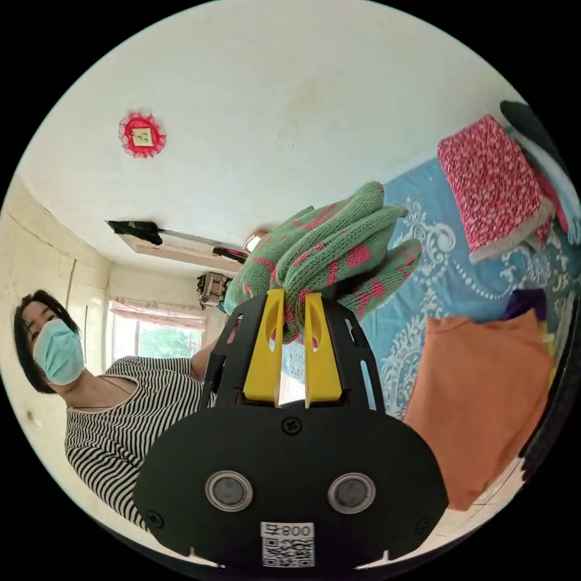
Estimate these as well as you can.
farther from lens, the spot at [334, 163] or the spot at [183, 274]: spot at [183, 274]
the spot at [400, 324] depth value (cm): 44.8
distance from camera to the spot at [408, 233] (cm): 44.7
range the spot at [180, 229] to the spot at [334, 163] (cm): 111.3
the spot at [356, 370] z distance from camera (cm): 6.7
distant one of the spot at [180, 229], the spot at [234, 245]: spot at [234, 245]
